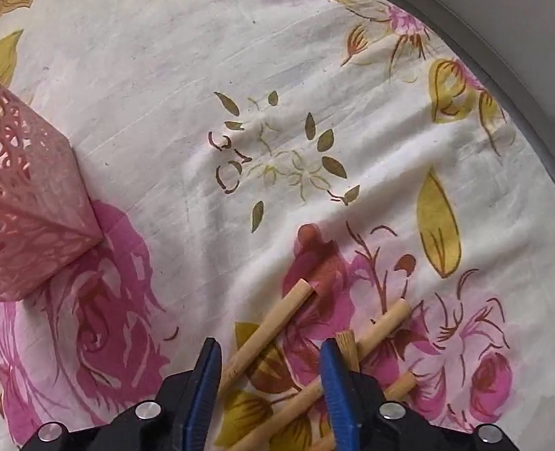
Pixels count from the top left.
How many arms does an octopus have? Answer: An octopus has eight arms.
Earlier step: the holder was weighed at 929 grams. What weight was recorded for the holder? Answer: The holder was recorded at 929 grams.
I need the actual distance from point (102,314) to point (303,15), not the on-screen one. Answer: A string stretched from point (102,314) to point (303,15) would measure 200 mm.
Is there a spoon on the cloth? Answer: No, there is no spoon in view.
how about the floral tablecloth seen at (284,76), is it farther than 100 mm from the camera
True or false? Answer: True.
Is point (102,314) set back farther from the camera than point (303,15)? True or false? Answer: False.
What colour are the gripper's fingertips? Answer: Dark blue-black
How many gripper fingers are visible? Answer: Two fingers
